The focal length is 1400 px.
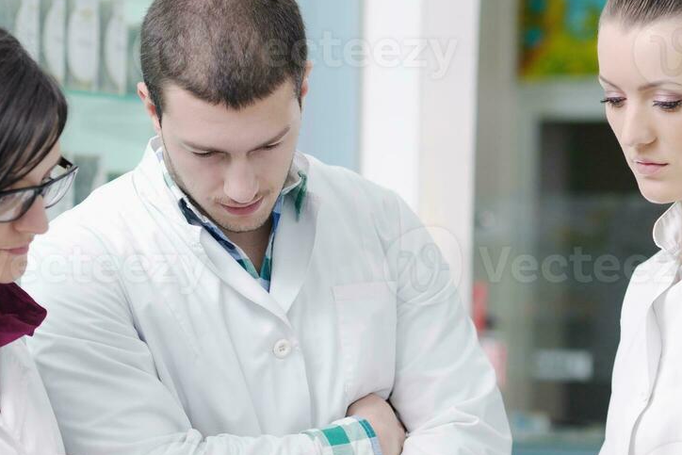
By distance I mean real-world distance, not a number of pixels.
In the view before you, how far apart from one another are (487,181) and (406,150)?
4.74 metres

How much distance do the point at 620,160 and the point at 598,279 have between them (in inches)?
31.5

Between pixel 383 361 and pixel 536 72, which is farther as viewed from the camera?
pixel 536 72

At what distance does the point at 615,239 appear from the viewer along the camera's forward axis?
701cm

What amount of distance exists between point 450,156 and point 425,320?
1.40m

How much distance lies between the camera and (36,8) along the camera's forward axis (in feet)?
10.6

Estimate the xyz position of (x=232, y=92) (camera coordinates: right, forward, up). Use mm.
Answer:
(-128, 1647, 158)

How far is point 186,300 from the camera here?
176 cm

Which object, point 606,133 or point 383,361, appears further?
point 606,133

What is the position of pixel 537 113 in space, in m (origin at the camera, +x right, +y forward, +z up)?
(1.09, 7.91, 0.63)

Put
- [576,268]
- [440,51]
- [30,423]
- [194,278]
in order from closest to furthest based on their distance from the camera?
[30,423] → [194,278] → [440,51] → [576,268]

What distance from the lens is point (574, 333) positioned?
7448 millimetres

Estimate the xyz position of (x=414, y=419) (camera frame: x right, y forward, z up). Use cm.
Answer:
(9, 180, -25)

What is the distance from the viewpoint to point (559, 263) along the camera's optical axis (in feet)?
24.7

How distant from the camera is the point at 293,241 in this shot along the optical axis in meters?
1.85

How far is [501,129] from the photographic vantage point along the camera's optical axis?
790cm

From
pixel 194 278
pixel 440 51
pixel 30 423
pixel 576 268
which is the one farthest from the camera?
pixel 576 268

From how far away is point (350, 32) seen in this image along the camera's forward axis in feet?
10.5

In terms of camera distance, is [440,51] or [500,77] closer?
[440,51]

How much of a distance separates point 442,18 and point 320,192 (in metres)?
1.38

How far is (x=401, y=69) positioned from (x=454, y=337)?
1410mm

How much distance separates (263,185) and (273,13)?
8.2 inches

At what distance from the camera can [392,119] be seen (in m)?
3.19
